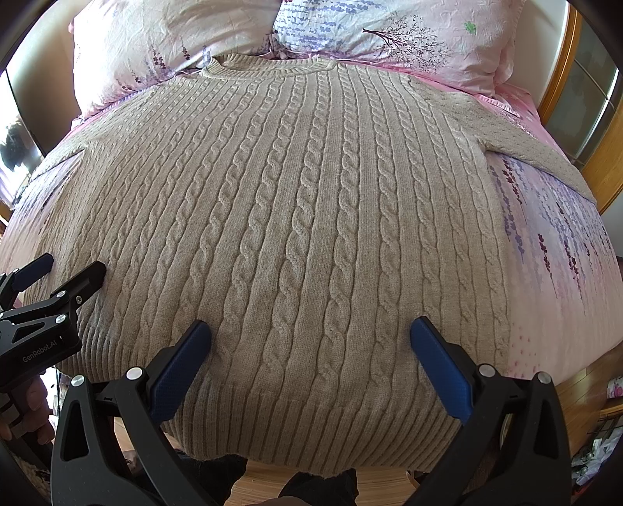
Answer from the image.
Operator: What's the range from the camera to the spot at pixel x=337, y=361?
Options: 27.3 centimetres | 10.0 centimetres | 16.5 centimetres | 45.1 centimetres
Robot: 10.0 centimetres
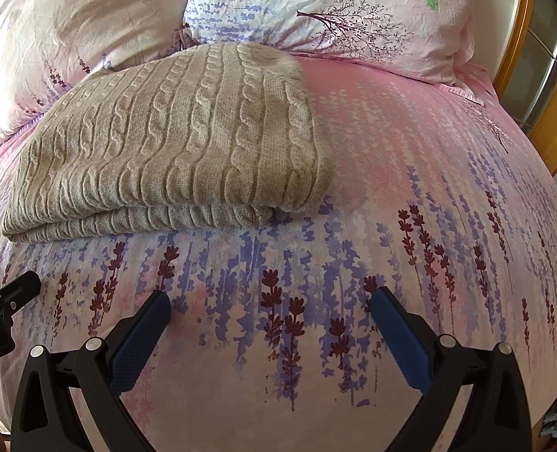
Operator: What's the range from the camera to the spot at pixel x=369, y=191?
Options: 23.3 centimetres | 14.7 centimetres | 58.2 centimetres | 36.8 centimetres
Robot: 14.7 centimetres
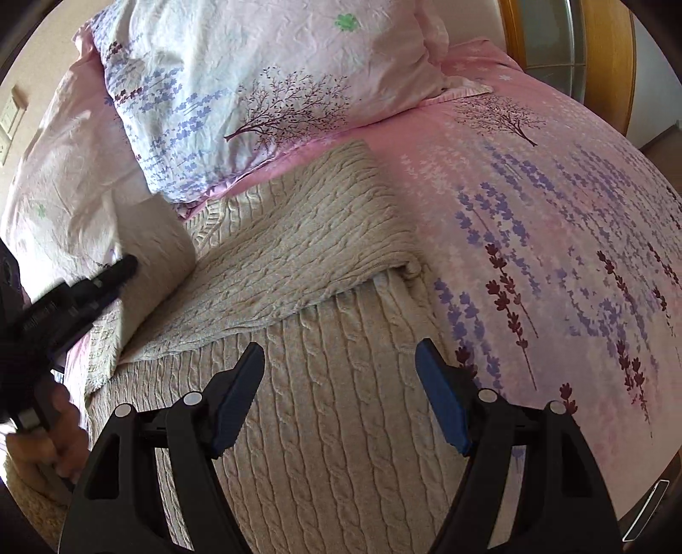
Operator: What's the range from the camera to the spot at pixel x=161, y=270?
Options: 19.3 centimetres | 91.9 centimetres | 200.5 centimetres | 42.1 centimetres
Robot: 19.3 centimetres
